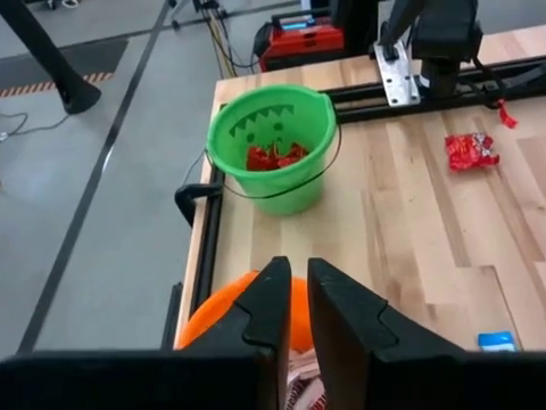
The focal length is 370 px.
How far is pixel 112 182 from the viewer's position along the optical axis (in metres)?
1.918

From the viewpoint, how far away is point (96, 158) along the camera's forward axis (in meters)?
2.059

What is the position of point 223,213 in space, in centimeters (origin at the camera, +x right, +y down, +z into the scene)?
(-7.8, 1.4, 58.1)

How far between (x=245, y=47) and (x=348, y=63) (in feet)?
6.002

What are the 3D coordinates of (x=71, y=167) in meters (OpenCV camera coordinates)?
(-1.144, -0.209, 2.056)

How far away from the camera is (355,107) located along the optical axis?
634 millimetres

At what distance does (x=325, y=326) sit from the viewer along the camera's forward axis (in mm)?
83

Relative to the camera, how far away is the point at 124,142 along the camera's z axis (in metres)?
2.088

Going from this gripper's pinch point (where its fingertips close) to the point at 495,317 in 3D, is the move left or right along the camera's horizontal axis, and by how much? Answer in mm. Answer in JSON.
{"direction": "right", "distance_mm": 243}

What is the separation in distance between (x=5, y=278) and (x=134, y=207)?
2.230 feet

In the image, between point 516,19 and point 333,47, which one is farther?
point 516,19

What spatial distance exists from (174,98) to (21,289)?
51.81 inches

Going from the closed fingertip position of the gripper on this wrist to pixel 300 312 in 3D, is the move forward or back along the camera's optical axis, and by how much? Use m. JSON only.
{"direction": "forward", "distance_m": 0.270}

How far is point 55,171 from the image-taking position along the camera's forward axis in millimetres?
2071

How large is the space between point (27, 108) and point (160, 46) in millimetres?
1026

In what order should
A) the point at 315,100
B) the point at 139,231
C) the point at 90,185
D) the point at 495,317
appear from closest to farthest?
the point at 495,317, the point at 315,100, the point at 139,231, the point at 90,185

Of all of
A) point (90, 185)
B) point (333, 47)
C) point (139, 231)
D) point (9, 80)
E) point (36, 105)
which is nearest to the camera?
point (333, 47)

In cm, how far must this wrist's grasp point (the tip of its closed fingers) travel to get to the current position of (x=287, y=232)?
42.8

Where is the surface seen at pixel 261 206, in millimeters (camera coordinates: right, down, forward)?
(-17, 3, 527)

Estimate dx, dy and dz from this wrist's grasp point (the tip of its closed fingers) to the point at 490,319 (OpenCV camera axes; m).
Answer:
(0.238, 0.109, 0.306)

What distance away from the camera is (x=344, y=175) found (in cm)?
57.7

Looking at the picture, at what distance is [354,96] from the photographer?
26.04 inches

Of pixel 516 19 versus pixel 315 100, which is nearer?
pixel 315 100

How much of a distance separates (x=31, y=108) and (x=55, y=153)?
0.627 m

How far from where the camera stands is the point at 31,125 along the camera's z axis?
238.5 cm

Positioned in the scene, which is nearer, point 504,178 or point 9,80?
point 504,178

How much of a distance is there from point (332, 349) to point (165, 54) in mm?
2825
